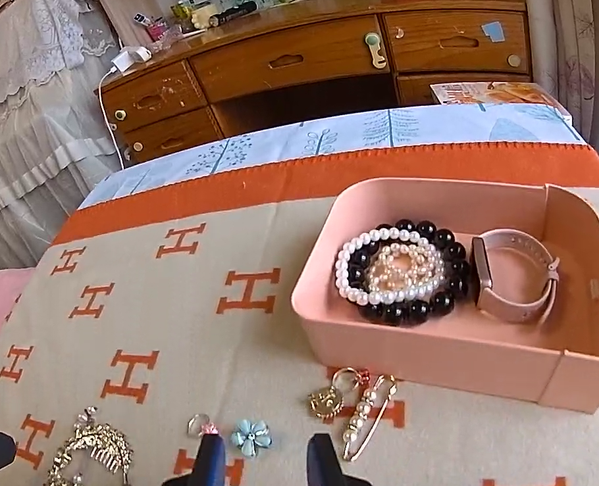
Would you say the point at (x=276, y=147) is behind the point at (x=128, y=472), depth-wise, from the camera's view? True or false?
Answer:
True
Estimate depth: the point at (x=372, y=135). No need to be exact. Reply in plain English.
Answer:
The point at (x=372, y=135) is at a depth of 17 inches.
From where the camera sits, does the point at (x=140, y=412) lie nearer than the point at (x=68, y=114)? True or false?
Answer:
True
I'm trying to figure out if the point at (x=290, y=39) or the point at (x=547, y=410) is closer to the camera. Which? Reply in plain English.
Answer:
Of the two, the point at (x=290, y=39) and the point at (x=547, y=410), the one nearest the camera is the point at (x=547, y=410).
